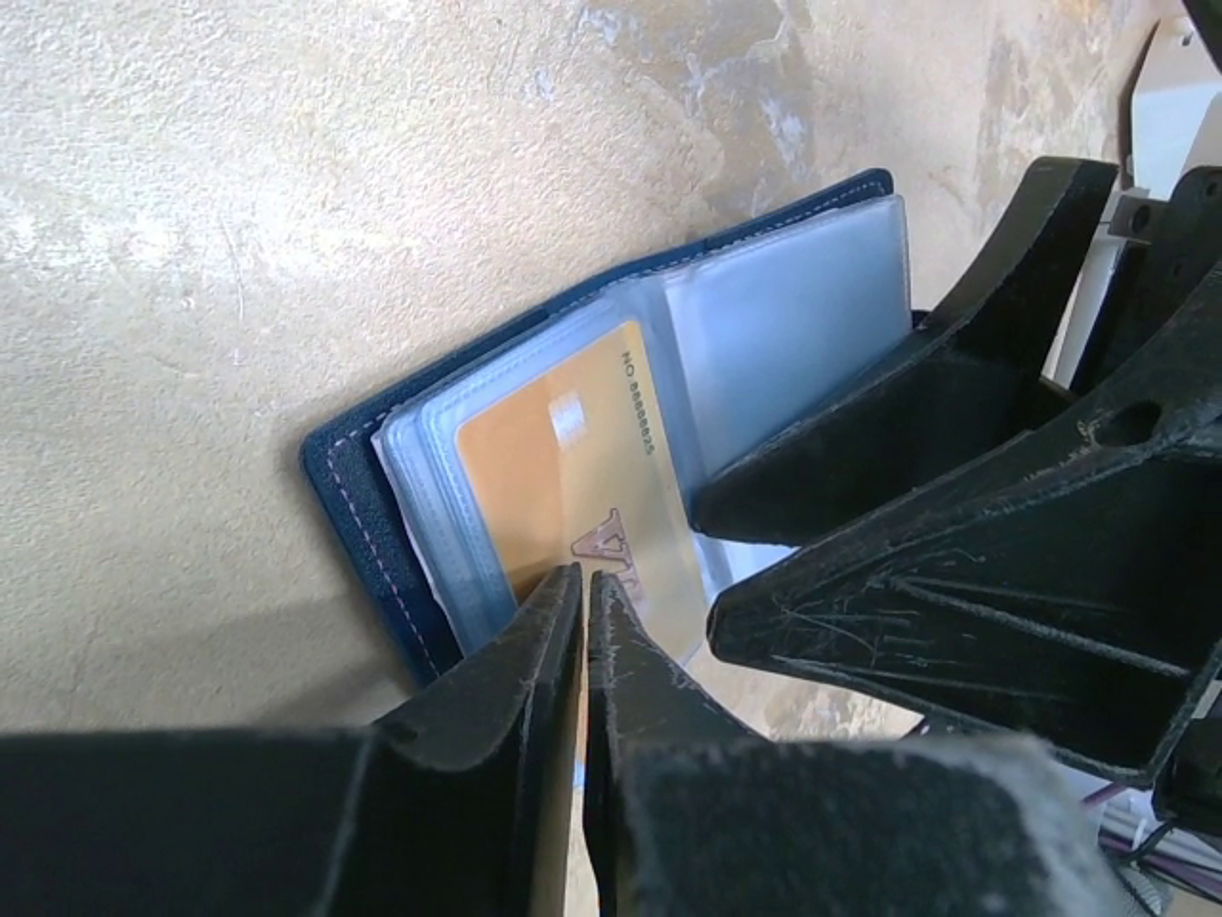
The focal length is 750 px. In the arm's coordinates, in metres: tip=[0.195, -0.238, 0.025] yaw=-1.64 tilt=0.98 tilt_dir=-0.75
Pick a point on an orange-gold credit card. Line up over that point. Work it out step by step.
Orange-gold credit card: at (566, 459)
Spot straight below the gripper: (527, 568)
Offset right in the image ≈ 0.002 m
Offset up in the image ≈ 0.024 m
Image right, in the arm's axes = (cos(yaw), sin(yaw)) = (cos(-1.64), sin(-1.64)) = (-0.069, -0.998)
Image up, in the arm's axes = (-sin(yaw), cos(yaw)) = (0.998, -0.069)
Move = offset right × image right + offset up × image up = 0.002 × (-0.069, -0.998) + 0.024 × (0.998, -0.069) = (0.024, -0.004) m
Target = tip + move = (0.195, -0.238) + (0.024, -0.004) = (0.219, -0.242) m
Distance to move = √(0.024² + (-0.004)²) = 0.024 m
Lined up before moving (within 0.02 m)? 0.024 ≥ 0.02, so no
